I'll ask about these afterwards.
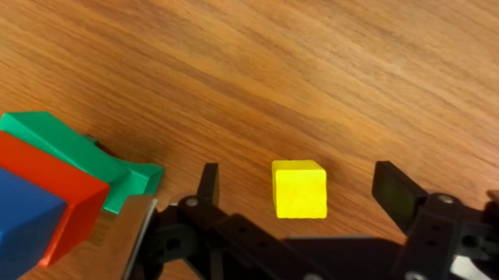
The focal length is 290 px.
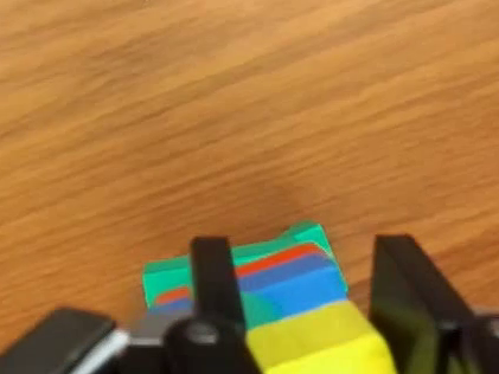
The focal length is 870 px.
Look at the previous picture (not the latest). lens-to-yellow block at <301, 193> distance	0.168 meters.
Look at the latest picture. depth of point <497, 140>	0.376 meters.
